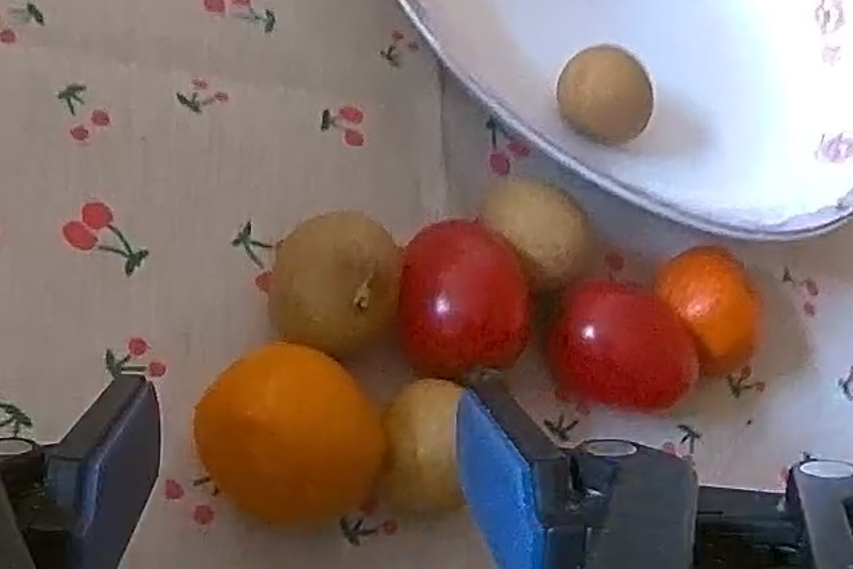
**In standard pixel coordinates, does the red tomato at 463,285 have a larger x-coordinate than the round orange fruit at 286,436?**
yes

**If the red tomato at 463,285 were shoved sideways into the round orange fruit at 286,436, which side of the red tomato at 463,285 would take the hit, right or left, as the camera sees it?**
left

